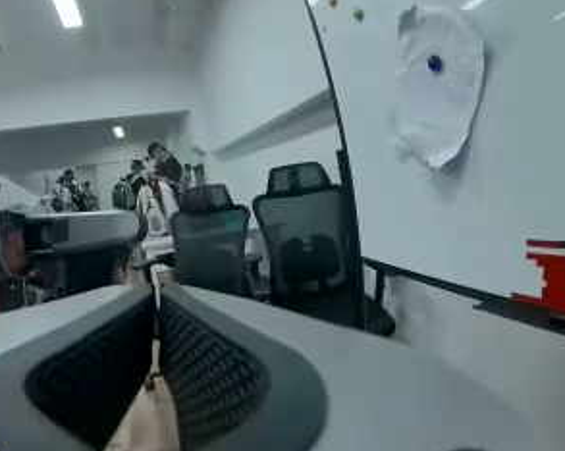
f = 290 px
As the crow flies, the surface at (10,70) to the surface at (203,222) is 334 centimeters.
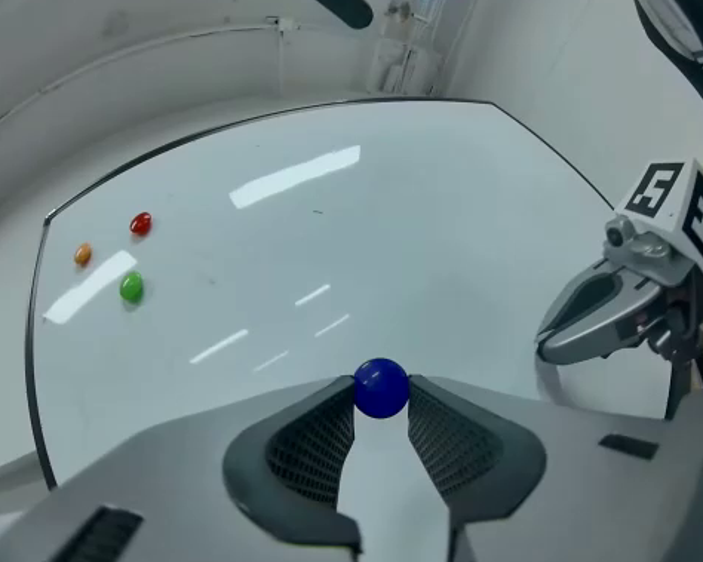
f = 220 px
As the crow flies, the blue magnet at (381,387) to the surface at (263,374) is 10 centimeters.
